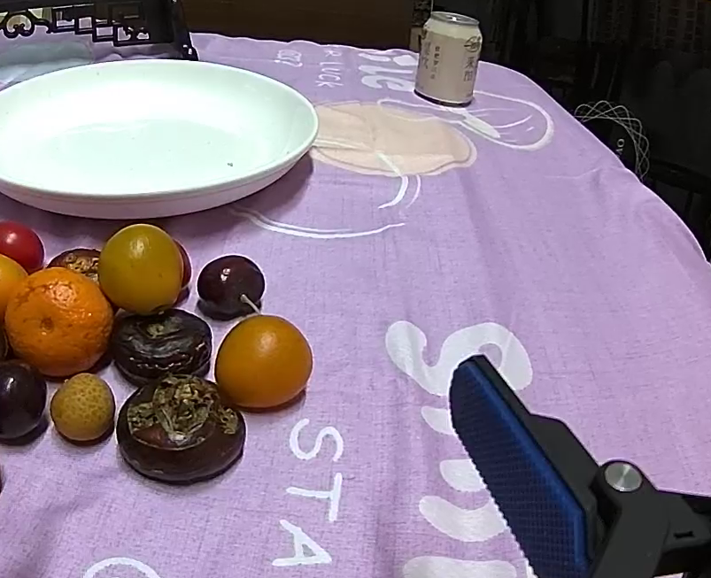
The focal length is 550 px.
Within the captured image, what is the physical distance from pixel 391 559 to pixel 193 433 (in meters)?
0.08

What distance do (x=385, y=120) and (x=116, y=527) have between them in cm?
40.6

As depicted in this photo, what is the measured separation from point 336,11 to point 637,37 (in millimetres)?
747

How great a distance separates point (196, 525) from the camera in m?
0.17

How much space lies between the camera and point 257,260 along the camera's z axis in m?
0.29

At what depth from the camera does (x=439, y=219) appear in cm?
34.9

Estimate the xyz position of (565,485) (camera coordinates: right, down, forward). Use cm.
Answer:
(3.5, 3.2, 7.9)

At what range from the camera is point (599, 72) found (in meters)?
1.15

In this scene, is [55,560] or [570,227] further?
[570,227]

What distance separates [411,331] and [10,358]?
182 millimetres

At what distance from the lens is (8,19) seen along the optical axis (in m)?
0.45

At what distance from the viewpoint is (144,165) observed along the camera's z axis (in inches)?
13.35

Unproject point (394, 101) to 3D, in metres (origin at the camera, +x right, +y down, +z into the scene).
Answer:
(0.044, -0.185, 0.526)

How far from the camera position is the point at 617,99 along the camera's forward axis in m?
1.19

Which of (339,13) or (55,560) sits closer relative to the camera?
(55,560)

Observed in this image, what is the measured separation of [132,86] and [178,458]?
0.37 meters

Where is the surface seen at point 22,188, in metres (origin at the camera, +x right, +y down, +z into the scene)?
(-0.173, -0.050, 0.244)

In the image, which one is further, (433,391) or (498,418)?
(433,391)

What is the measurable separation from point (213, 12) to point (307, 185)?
988 mm

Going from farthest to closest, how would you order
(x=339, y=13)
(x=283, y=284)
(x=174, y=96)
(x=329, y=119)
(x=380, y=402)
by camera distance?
(x=339, y=13)
(x=329, y=119)
(x=174, y=96)
(x=283, y=284)
(x=380, y=402)

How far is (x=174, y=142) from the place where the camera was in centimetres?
37.2

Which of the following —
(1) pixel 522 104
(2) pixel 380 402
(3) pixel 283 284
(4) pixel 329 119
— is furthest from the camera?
(1) pixel 522 104

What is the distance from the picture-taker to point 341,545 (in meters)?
0.17
